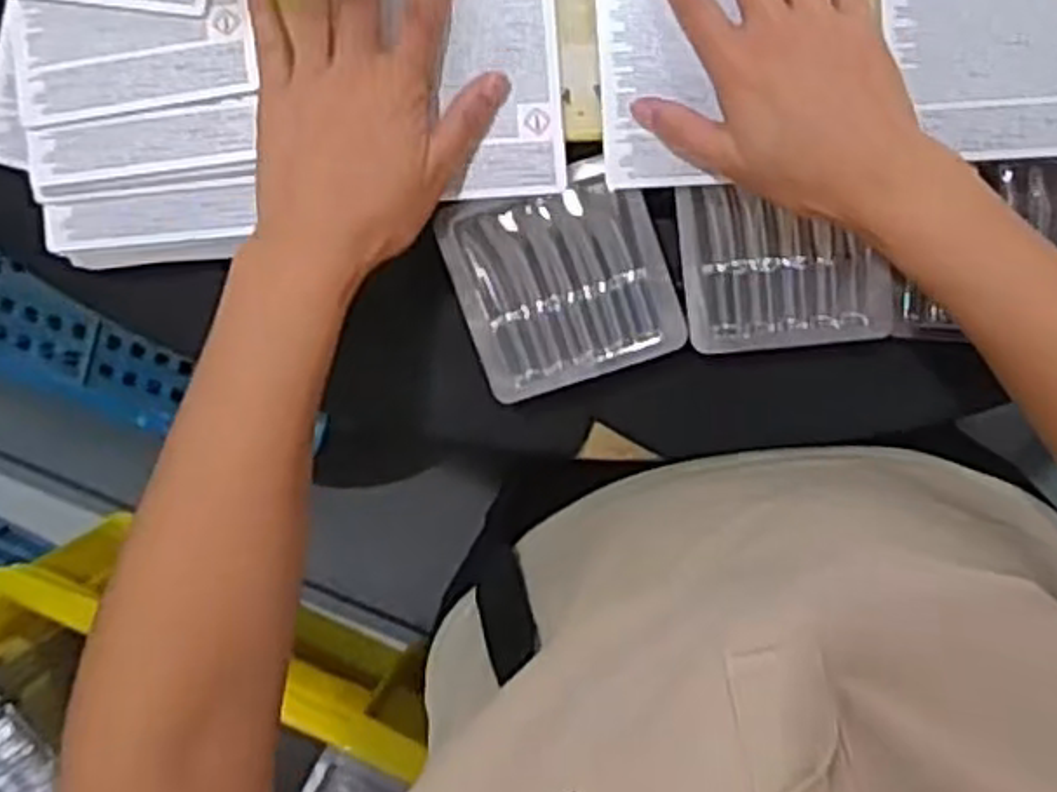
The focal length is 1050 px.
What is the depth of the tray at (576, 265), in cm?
53.3
